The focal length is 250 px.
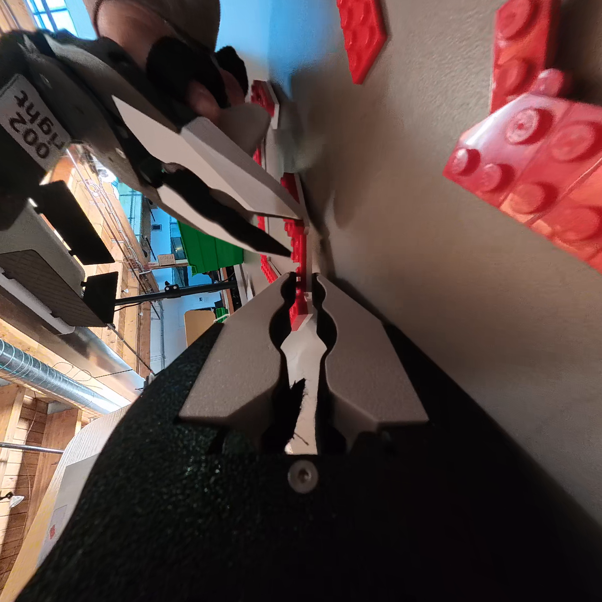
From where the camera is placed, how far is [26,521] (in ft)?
9.957

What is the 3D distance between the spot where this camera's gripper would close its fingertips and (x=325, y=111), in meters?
0.082

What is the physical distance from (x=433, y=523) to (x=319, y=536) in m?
0.020

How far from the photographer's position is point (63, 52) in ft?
0.373

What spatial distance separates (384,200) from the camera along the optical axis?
9.0cm

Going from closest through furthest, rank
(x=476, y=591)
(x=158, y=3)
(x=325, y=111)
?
(x=476, y=591)
(x=325, y=111)
(x=158, y=3)

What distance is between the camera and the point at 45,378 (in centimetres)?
260.6

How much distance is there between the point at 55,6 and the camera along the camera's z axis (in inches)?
164.72

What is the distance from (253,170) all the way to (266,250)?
5.1 centimetres

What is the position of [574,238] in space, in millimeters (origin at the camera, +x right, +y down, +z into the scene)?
(40, -9, 37)

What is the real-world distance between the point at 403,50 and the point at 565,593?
0.124 meters

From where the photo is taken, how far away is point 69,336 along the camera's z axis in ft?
10.118

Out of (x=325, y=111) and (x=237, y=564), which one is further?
(x=325, y=111)

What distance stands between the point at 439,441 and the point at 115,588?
0.212 feet

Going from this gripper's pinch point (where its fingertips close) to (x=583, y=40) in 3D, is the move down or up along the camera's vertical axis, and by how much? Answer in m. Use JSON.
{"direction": "up", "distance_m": 0.026}

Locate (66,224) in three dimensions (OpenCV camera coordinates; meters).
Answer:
(-0.540, -0.177, 0.581)

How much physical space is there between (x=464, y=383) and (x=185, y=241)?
0.445 metres

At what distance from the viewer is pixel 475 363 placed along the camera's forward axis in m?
0.066

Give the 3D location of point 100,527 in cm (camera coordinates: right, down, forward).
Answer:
(-3.6, 4.1, 4.6)

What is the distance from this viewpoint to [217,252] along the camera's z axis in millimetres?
471

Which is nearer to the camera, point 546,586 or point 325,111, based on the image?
point 546,586

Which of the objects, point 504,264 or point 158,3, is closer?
point 504,264

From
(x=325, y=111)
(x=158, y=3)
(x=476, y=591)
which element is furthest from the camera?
(x=158, y=3)

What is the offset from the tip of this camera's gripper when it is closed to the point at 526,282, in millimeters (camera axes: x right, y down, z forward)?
(47, 11, -100)

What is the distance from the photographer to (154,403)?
6.7cm

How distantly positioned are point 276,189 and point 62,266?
2.368 feet

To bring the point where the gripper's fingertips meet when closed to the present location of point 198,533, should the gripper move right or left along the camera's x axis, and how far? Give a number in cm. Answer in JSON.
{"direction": "left", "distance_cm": 1.7}
